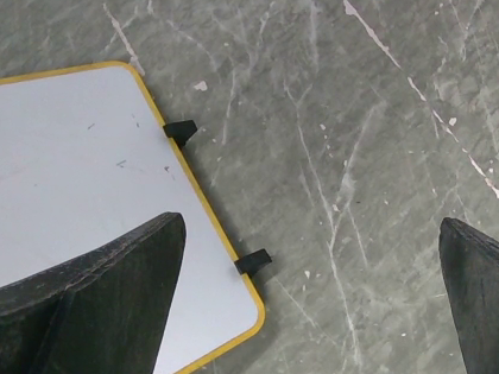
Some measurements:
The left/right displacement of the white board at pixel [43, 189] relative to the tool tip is 0.224 m to the left.
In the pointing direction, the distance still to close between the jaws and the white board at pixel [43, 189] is 0.144 m.
